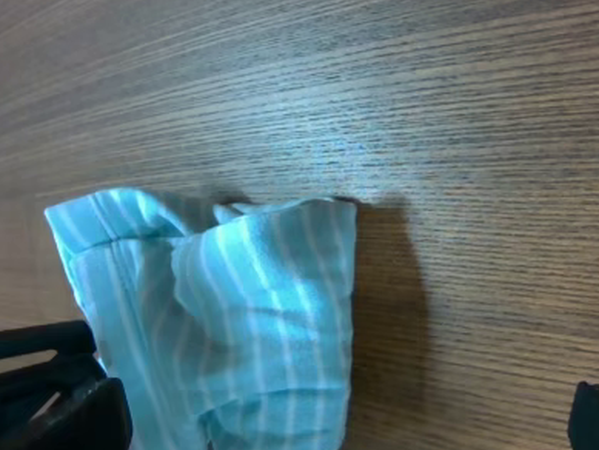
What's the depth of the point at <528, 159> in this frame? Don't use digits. fifteen centimetres
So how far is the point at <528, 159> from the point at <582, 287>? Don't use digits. four centimetres
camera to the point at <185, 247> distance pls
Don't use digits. nineteen centimetres
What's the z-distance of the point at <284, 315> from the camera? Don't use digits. seventeen centimetres
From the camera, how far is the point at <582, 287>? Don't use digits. fourteen centimetres
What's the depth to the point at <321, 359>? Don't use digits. seventeen centimetres
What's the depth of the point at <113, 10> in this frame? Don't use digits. twenty-eight centimetres
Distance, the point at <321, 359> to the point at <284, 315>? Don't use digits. two centimetres
